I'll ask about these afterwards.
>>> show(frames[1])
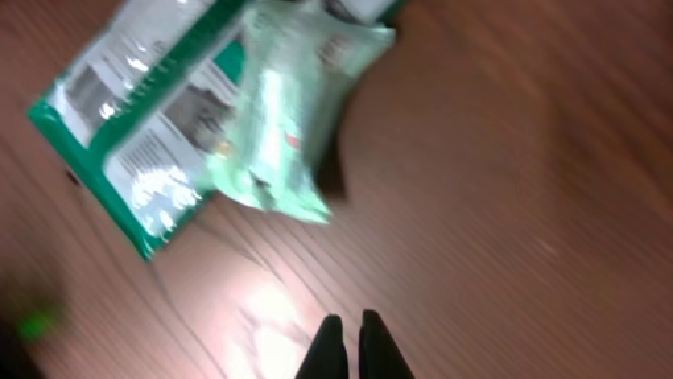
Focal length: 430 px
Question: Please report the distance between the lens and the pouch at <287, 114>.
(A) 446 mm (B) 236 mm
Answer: B

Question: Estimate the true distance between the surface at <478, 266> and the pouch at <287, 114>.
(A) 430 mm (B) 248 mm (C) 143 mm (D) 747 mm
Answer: C

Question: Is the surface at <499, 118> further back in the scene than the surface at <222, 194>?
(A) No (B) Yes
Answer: A

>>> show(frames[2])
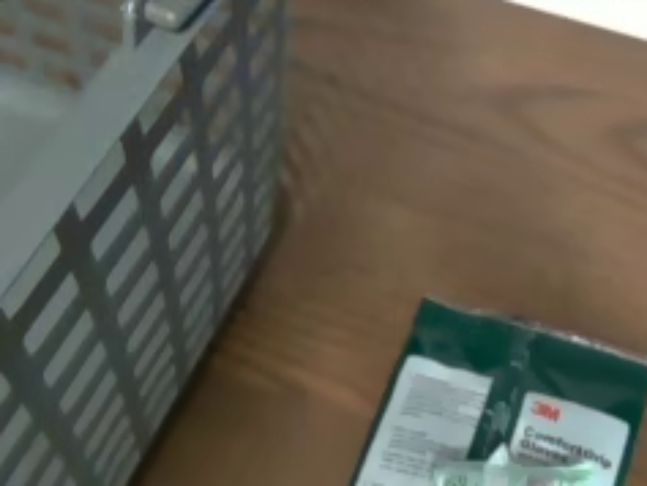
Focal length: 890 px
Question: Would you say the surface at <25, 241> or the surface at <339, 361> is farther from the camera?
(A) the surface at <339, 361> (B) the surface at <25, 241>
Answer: A

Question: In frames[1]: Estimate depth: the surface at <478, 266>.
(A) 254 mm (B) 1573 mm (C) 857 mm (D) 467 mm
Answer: A

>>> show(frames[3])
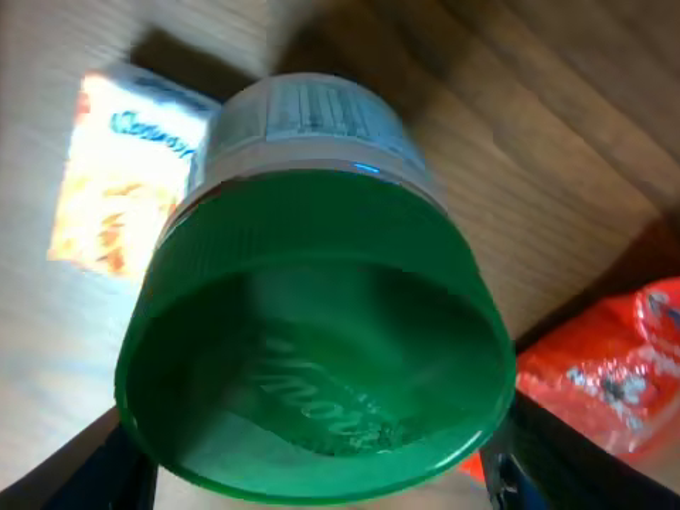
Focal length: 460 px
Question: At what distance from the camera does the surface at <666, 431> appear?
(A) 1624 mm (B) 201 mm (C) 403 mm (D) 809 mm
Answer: B

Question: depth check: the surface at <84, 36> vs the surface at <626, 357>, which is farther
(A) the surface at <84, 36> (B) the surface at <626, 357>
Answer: B

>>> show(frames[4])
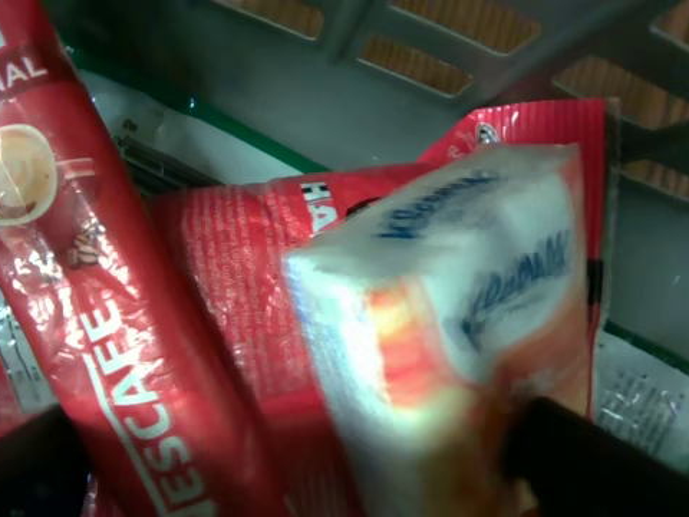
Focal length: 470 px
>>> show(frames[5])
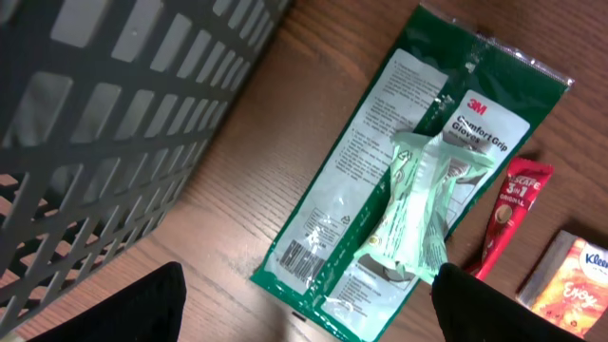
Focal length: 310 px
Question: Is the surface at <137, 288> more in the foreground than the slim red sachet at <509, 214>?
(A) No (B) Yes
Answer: B

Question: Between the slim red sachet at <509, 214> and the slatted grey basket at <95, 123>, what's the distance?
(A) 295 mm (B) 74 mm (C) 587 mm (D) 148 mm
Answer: A

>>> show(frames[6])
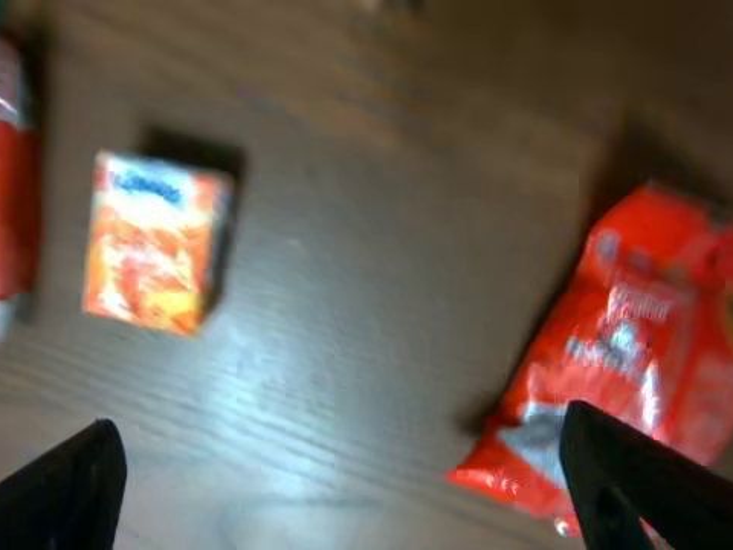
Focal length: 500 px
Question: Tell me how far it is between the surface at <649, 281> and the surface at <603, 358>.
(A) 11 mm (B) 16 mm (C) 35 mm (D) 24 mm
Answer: C

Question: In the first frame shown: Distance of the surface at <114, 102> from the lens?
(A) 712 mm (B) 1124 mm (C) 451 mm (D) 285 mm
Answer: D

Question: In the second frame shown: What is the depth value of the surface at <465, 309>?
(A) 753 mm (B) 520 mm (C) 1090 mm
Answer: B

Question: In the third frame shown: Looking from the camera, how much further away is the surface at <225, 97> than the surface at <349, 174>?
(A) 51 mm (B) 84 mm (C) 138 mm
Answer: B

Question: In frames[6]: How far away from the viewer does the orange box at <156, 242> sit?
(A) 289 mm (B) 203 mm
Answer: B

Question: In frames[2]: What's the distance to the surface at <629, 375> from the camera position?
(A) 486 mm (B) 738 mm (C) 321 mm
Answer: A

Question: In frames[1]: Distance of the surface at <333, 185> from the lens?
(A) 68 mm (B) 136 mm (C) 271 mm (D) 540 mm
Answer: C

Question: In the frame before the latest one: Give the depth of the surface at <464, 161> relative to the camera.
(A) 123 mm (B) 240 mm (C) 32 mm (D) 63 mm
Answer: B

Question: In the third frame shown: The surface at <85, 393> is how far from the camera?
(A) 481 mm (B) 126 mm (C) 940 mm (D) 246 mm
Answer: D

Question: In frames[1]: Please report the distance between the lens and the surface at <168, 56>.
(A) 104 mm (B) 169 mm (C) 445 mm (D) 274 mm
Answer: D

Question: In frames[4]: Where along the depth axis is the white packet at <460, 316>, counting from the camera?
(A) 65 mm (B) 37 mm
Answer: A

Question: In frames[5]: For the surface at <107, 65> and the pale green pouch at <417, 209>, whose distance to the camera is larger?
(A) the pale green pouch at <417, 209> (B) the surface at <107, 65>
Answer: A

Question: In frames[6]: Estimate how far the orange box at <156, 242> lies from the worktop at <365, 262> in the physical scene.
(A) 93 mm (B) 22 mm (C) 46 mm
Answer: A

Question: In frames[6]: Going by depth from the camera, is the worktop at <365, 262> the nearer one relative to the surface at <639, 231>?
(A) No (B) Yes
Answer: A

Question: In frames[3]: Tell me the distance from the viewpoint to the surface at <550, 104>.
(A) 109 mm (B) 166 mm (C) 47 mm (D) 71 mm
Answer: B

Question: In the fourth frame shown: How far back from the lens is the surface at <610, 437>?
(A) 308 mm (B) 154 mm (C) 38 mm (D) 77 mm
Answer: D

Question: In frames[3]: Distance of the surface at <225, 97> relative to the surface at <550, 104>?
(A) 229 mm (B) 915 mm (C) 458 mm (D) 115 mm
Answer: D

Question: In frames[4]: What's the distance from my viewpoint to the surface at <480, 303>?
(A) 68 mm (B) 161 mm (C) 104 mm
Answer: A

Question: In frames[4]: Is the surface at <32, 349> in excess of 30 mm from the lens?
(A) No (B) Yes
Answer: B

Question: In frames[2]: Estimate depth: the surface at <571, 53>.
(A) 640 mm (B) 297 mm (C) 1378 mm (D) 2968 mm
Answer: A

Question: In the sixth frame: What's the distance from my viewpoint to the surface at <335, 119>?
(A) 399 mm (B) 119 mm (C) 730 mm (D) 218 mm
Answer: D

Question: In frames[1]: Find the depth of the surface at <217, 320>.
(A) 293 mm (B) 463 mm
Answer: A

